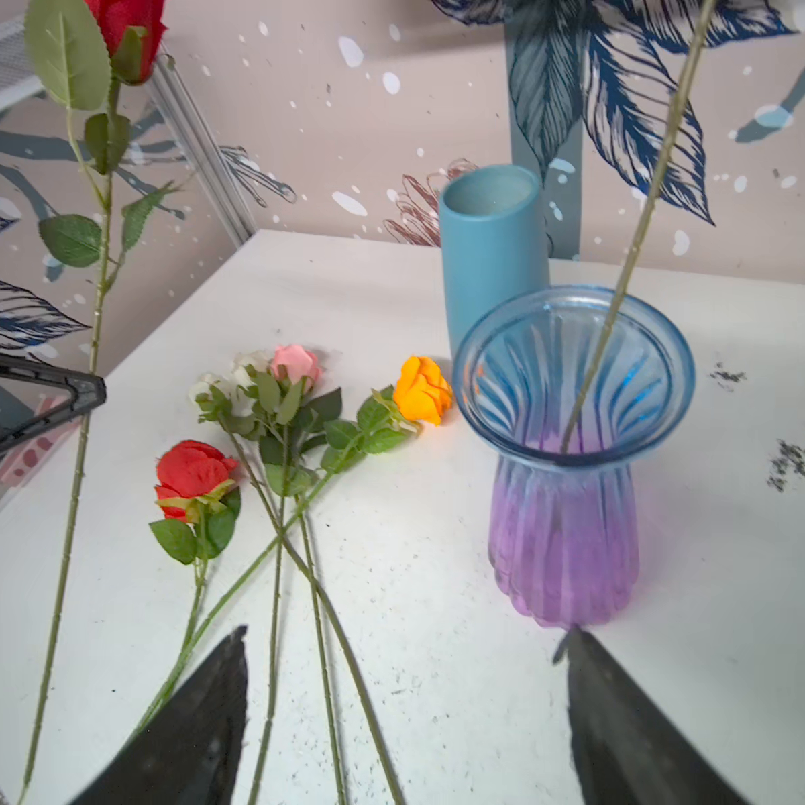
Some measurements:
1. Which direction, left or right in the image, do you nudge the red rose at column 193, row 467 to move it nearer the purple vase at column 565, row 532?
right
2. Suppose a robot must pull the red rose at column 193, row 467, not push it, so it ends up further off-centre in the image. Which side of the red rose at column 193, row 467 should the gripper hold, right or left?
left
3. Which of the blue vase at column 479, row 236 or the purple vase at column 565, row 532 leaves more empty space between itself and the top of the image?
the purple vase
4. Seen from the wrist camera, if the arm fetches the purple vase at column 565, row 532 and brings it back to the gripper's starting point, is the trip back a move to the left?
yes
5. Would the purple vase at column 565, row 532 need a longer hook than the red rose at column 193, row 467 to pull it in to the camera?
no
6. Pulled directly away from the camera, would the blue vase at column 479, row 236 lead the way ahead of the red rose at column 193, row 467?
no
